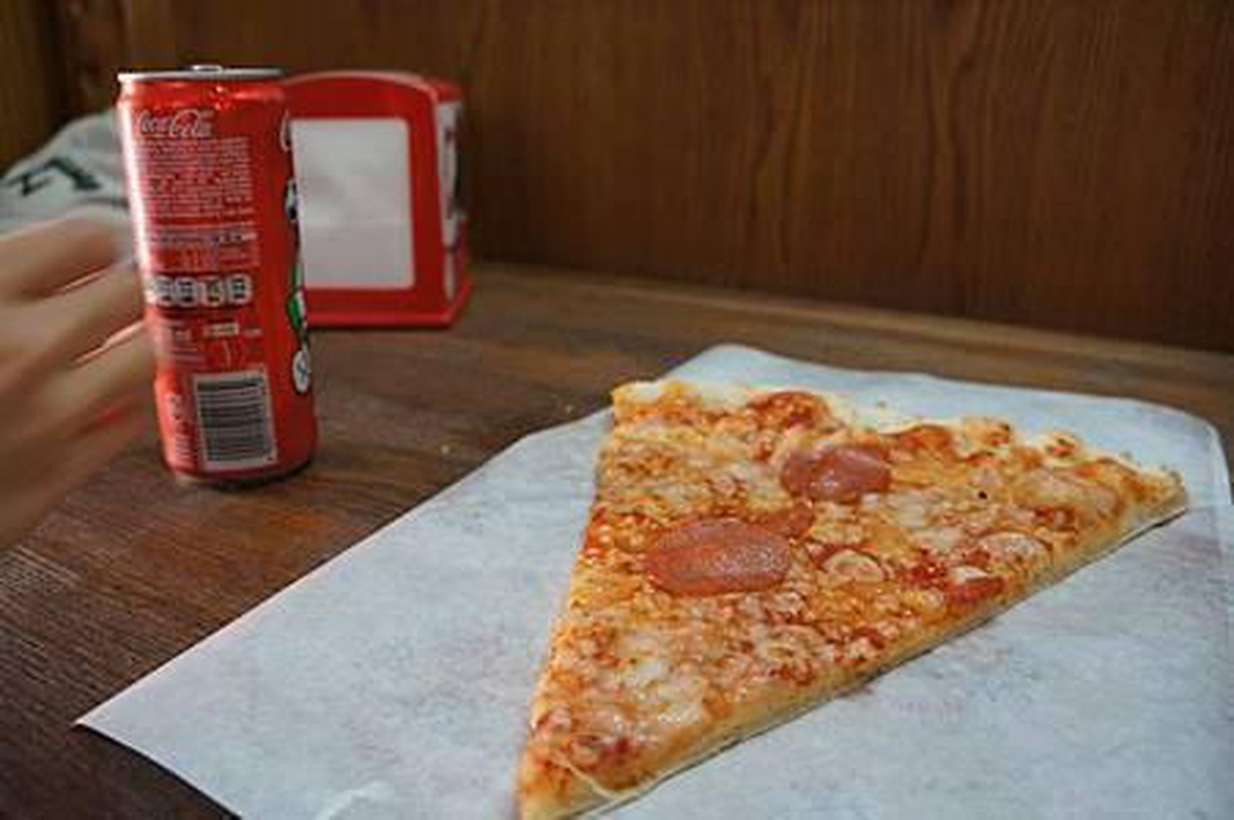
### How long is the red soda can @ [218, 270] in reality?
A: 13.8cm B: 6.4cm
A

### How long is the pepperoni slice @ [717, 558] in reality?
A: 4.6cm B: 6.7cm
A

### Is the red soda can @ [218, 270]'s width under 10cm?
A: No B: Yes
B

### How wide is the barcode on can @ [234, 420] from the gripper's point of view?
A: 3.6cm B: 5.4cm C: 2.4cm D: 8.1cm
C

### Can you tell how far the barcode on can @ [234, 420] is from the camera?
A: 51.5cm B: 13.4cm C: 26.3cm D: 6.9cm
A

